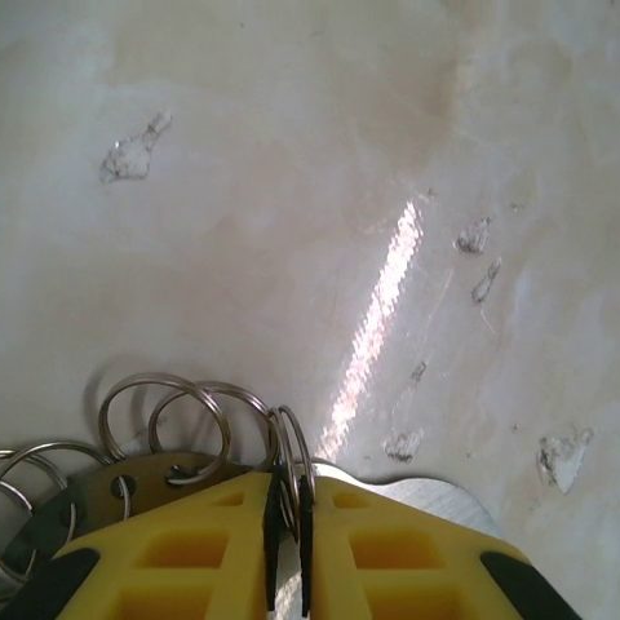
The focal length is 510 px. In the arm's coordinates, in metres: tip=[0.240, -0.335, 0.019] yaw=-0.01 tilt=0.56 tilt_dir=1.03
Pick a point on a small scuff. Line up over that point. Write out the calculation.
Small scuff: pixel (559, 457)
Spot straight below the gripper: (290, 499)
Gap right in the picture ≈ 0.068 m
Gap up in the picture ≈ 0.002 m
Picture right, in the arm's axes = (cos(yaw), sin(yaw)) = (cos(-0.01), sin(-0.01)) = (1.000, -0.010)
Picture up, in the arm's axes = (-sin(yaw), cos(yaw)) = (0.010, 1.000)
Move = gap right × picture right + gap up × picture up = 0.068 × (1.000, -0.010) + 0.002 × (0.010, 1.000) = (0.068, 0.001) m
Target = tip + move = (0.240, -0.335) + (0.068, 0.001) = (0.308, -0.334) m
Length of the move = √(0.068² + 0.001²) = 0.068 m
Lined up before moving (within 0.02 m)? 0.068 ≥ 0.02, so no
